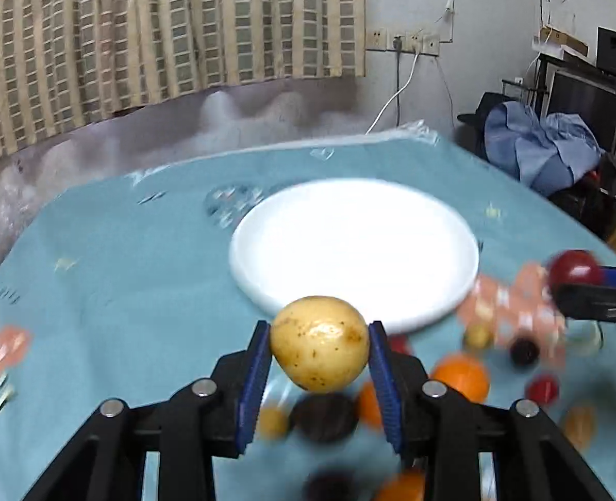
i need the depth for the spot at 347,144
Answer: Around 62.6 centimetres
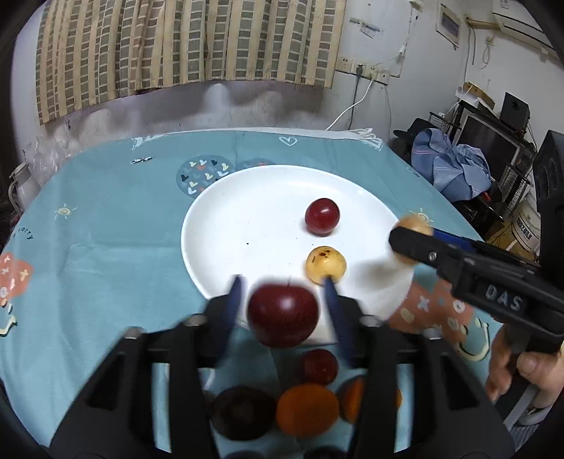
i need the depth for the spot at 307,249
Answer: Around 24.1 centimetres
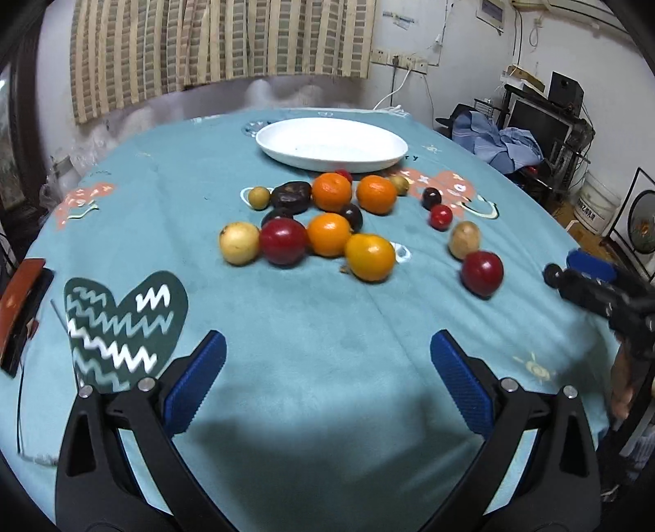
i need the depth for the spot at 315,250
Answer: Around 21.5 centimetres
